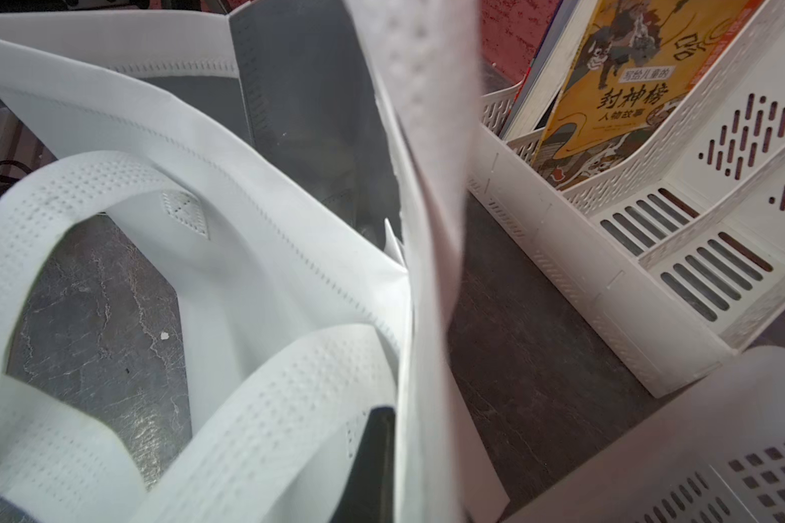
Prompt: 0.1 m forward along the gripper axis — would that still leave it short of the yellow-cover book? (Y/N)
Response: Y

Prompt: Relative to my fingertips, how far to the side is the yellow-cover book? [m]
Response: right: 0.217 m

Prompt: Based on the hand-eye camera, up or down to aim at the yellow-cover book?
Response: up

